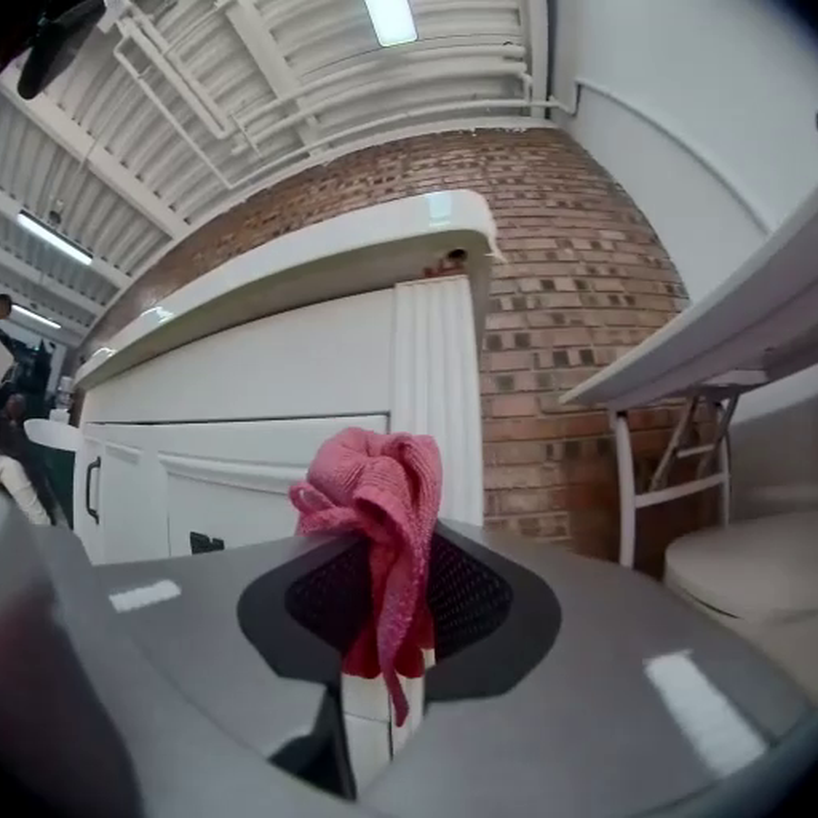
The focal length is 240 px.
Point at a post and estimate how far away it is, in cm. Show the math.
Position in the image: (436, 400)
Edges: (393, 401), (477, 399)
Size in pixels = √((477 - 393)² + (401 - 399)²) = 84 px
Actual size ≈ 4.9 cm
Depth = focal length · actual size / size in pixels = 240 · 4.9 / 84 = 14.0 cm
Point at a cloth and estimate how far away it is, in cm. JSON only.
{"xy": [376, 502], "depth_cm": 8.6}
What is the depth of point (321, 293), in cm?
17.1
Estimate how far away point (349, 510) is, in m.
0.087
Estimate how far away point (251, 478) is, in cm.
16.0
